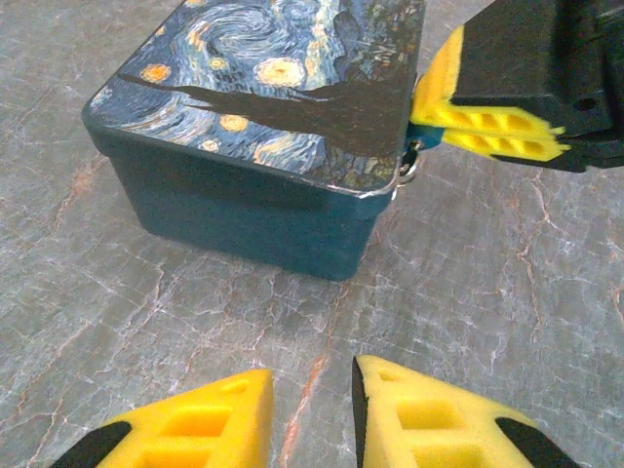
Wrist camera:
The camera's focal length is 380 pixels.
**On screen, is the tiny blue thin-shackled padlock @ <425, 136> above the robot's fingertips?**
Yes.

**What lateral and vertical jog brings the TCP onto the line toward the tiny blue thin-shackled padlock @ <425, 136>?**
0.051 m right and 0.037 m up.

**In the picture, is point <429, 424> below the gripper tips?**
Yes.

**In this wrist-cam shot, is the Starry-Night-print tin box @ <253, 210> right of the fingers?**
No

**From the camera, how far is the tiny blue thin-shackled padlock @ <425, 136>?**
0.173 m or so.

